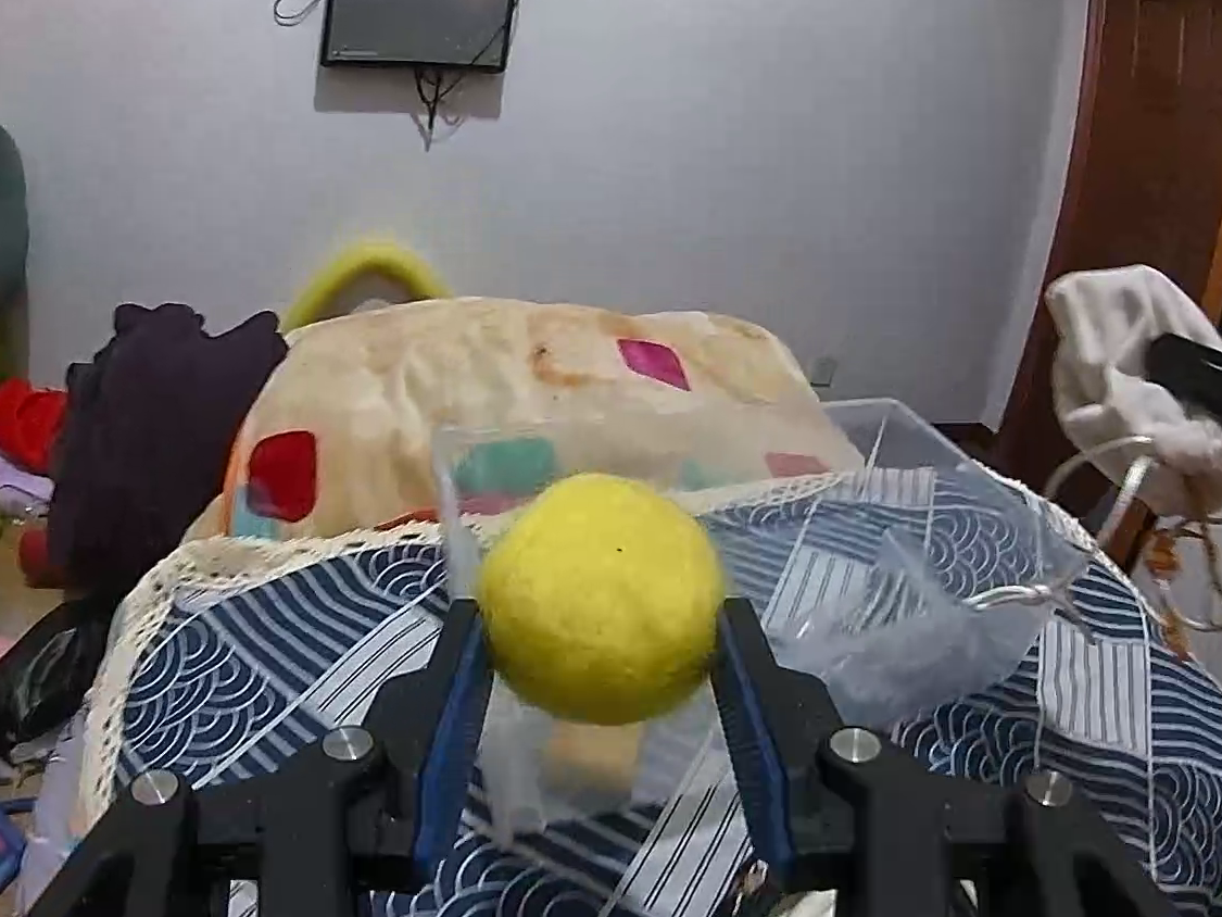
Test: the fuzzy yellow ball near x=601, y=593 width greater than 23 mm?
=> Yes.
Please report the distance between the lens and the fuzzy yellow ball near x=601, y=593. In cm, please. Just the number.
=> 10.8
